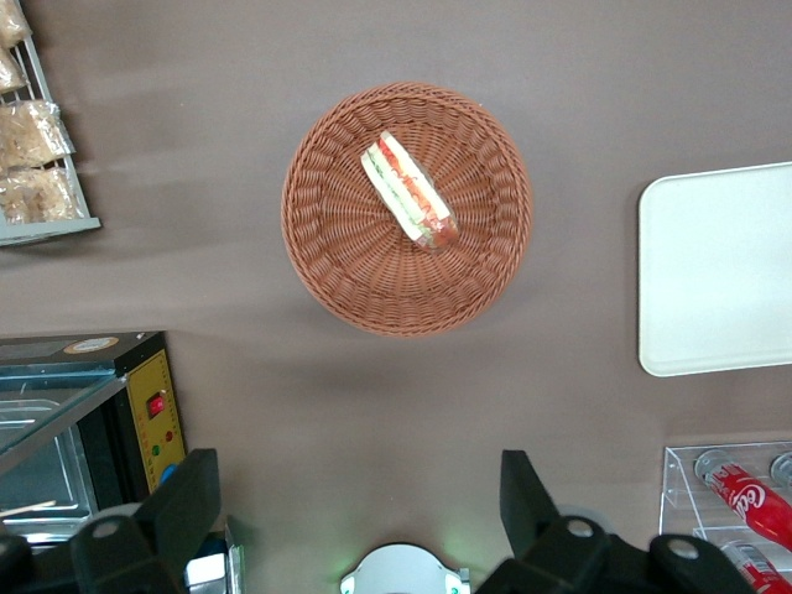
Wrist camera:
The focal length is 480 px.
Which of these is tinier in real life, the sandwich or the basket near [335, 248]?
sandwich
Which way, left or right, should the sandwich be dragged across the image to reach the tray near [718, 266]?
right
For a robot that picked up the basket near [335, 248], which way would it carry it to reach the tray near [718, 266], left or right in the frame?
right
